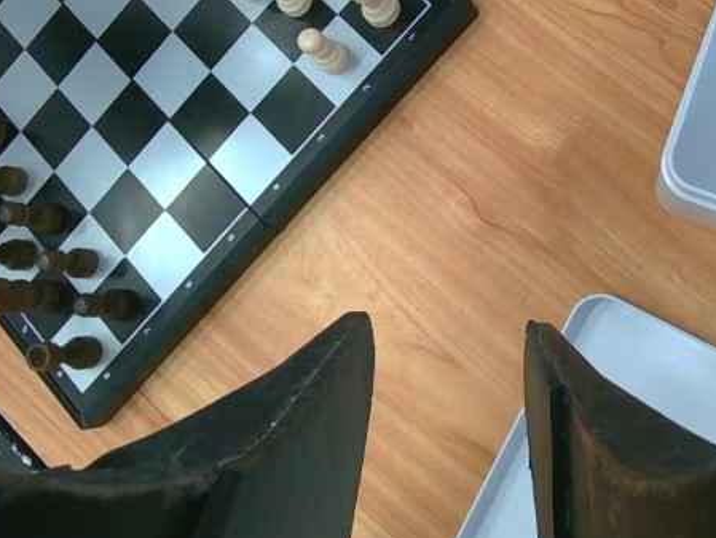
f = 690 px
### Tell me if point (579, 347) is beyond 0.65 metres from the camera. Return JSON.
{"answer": false}

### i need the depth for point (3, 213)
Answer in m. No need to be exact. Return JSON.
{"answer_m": 0.36}

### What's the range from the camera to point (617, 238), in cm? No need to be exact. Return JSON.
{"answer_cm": 29}

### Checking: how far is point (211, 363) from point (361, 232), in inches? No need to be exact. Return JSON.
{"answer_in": 4}

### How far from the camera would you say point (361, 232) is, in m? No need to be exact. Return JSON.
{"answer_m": 0.34}

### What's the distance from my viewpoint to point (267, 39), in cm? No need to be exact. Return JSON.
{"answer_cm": 34}

